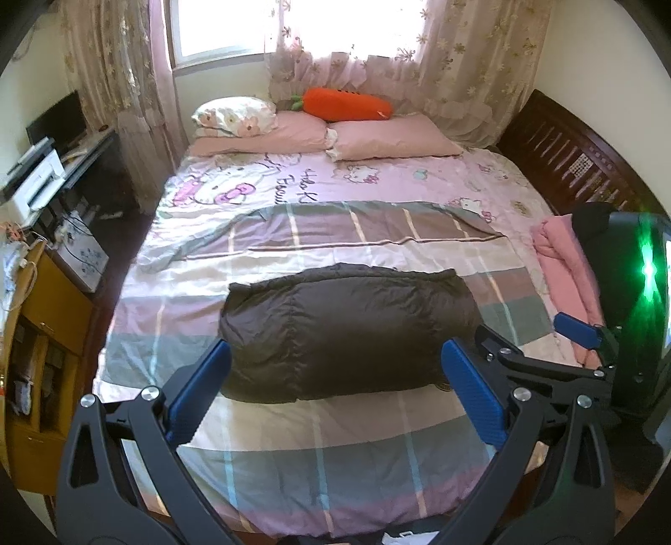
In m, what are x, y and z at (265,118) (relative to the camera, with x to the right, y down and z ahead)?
(-0.321, -0.695, 1.021)

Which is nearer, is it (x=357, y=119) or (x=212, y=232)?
(x=212, y=232)

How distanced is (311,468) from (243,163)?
44.88 inches

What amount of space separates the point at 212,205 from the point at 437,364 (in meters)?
0.883

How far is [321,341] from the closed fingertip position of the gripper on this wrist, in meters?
0.356

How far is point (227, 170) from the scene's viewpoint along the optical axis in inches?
39.41

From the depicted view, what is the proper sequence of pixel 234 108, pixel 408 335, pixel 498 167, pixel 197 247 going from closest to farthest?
pixel 408 335 → pixel 197 247 → pixel 234 108 → pixel 498 167

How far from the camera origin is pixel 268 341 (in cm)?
46.7

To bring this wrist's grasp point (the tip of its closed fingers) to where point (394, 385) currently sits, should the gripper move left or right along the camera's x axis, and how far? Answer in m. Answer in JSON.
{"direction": "right", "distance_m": 0.126}

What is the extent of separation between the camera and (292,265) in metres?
0.726

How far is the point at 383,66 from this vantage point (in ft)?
3.504

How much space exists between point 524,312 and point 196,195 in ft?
4.188

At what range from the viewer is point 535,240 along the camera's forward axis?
2.792 feet

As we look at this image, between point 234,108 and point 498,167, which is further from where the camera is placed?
point 498,167

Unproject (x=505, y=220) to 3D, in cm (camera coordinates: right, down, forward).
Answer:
(74.2, -20.6, 93.4)

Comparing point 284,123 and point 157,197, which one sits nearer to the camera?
point 284,123

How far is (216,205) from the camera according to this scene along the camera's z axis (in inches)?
33.82

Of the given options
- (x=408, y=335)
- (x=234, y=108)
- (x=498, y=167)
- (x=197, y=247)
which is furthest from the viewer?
(x=498, y=167)

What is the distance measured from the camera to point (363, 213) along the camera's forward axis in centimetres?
88.1

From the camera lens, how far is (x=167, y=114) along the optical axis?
3.548 feet

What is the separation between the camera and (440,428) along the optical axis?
1.619 ft

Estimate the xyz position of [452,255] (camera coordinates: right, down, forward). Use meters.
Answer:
(0.390, -0.040, 0.794)

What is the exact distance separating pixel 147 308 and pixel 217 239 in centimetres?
31.5

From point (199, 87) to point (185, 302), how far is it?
4.154 feet

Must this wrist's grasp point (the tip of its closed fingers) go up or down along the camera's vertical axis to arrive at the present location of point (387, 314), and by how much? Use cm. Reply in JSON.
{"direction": "down", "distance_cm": 5.8}

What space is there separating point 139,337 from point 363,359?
0.607m

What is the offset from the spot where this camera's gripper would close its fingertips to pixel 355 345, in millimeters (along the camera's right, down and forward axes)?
(38, 112, 342)
